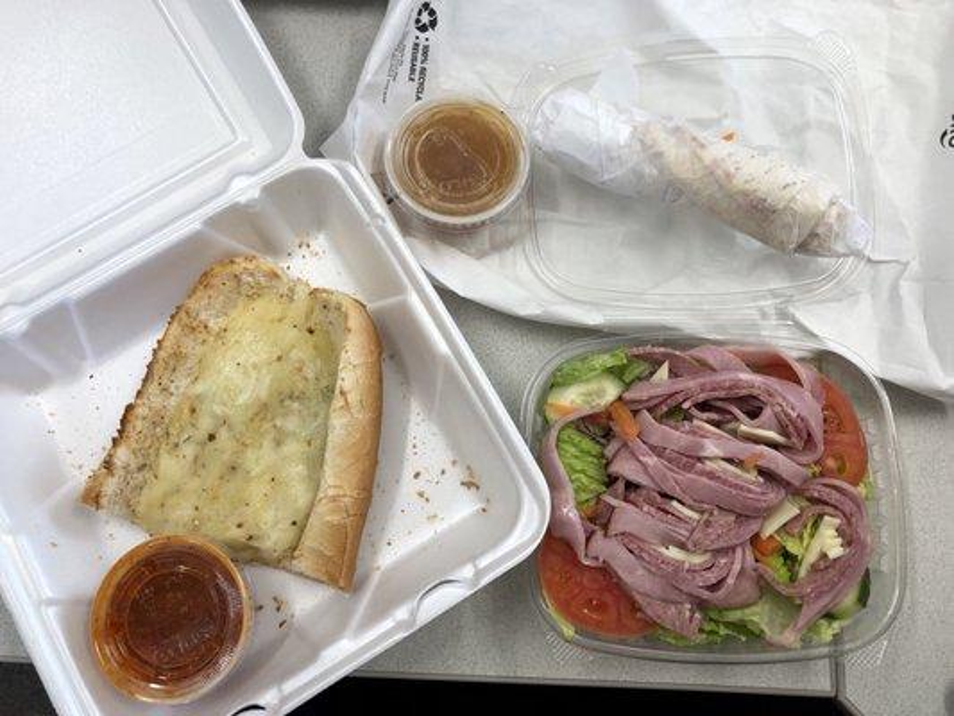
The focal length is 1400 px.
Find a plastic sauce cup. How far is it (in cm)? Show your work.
Position in the image: (170, 620)
Edge pixels: (127, 695), (213, 545)
Span in the image = √((213 - 127)² + (695 - 545)²) = 173 px
Real span ≈ 7.4 cm
Depth = focal length · real span / span in the image = 1400 · 7.4 / 173 = 59.9 cm
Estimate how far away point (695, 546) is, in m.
0.643
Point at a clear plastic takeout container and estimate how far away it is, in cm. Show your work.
Position in the image: (879, 505)
Edge pixels: (582, 340), (901, 602)
Span in the image = √((901 - 582)² + (602 - 340)²) = 413 px
Real span ≈ 19.6 cm
Depth = focal length · real span / span in the image = 1400 · 19.6 / 413 = 66.4 cm
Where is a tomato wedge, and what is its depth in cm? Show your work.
Position in the image: (836, 430)
Edge pixels: (783, 364), (863, 478)
Span in the image = √((863 - 783)² + (478 - 364)²) = 139 px
Real span ≈ 6.6 cm
Depth = focal length · real span / span in the image = 1400 · 6.6 / 139 = 66.5 cm
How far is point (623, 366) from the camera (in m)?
0.666
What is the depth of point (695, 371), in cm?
66.1
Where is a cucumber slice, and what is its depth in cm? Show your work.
Position in the image: (582, 394)
Edge pixels: (545, 407), (625, 383)
Span in the image = √((625 - 545)² + (407 - 383)²) = 84 px
Real span ≈ 3.9 cm
Depth = focal length · real span / span in the image = 1400 · 3.9 / 84 = 65.0 cm
